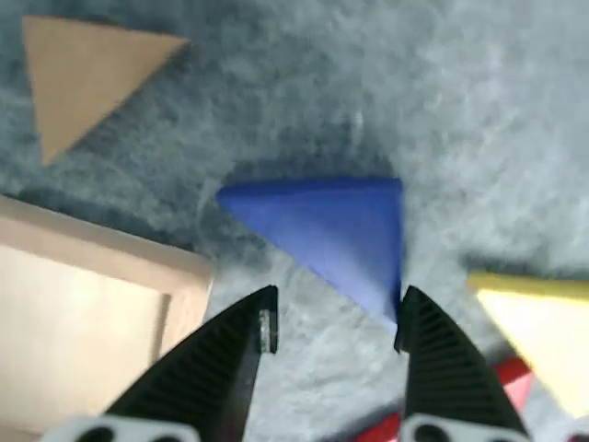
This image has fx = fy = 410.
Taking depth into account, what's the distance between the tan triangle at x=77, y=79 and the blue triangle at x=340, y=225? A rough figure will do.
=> 7 cm.
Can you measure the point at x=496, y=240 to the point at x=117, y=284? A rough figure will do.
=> 11 cm.
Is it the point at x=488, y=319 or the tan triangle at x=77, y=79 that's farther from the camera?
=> The point at x=488, y=319.
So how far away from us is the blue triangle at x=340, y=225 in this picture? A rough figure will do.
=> 10 cm.
